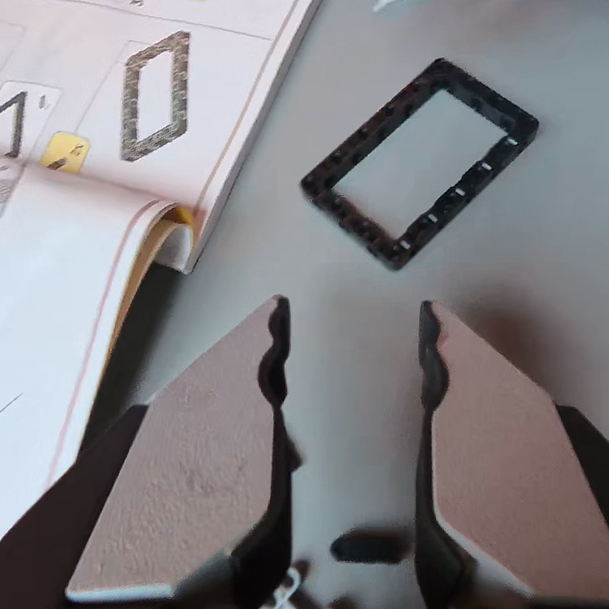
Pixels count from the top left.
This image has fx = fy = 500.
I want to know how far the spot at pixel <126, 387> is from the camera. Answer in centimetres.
Roughly 20.1cm.
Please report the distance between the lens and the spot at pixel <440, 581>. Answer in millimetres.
Close to 68mm.
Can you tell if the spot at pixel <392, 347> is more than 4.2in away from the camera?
Yes.
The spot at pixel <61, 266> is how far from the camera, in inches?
Close to 7.3in.
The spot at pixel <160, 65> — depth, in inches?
That's 10.1in.
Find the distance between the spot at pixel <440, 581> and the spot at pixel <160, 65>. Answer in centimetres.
That's roughly 25.6cm.
